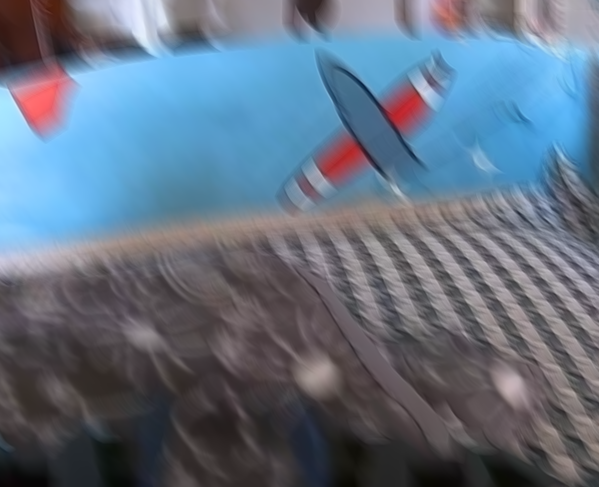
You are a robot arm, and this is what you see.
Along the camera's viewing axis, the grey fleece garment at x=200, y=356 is 186 millimeters out.
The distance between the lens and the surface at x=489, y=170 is 472 millimeters.
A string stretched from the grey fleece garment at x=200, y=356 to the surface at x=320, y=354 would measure 47 millimeters.
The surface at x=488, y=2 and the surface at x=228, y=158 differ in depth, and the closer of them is the surface at x=228, y=158.
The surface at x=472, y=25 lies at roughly 2494 millimeters from the camera.
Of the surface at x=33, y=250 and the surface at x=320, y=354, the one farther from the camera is the surface at x=33, y=250.
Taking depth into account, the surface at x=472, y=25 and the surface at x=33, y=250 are 2719 millimeters apart.
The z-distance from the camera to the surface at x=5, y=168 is 402 millimeters.
